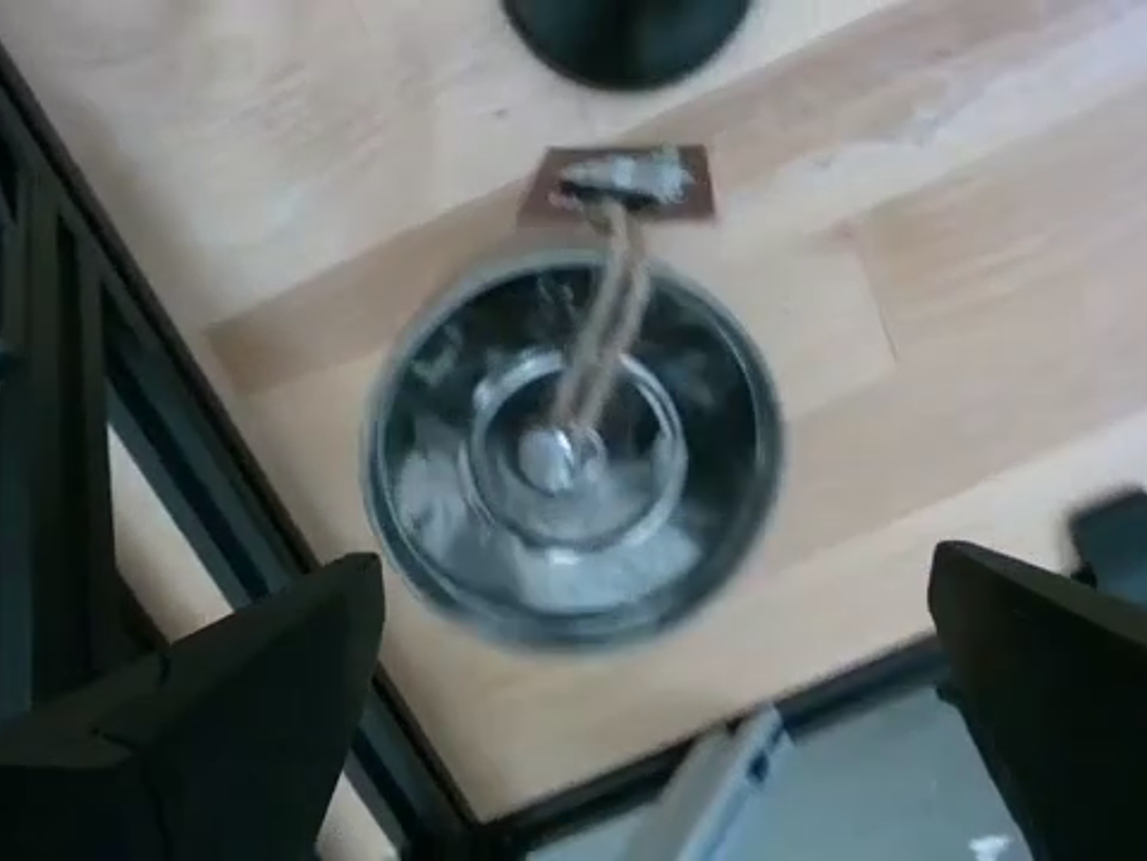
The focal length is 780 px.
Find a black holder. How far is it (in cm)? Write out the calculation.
Pixel: (612, 44)
Opposite edges: (526, 45), (725, 45)
Apparent size = 725 - 526 = 199 px
Physical size ≈ 5.0 cm
Distance from the camera = focal length × physical size / apparent size = 780 × 5.0 / 199 = 19.6 cm
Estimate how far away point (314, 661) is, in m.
0.085
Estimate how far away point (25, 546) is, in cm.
13.4
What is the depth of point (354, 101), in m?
0.199
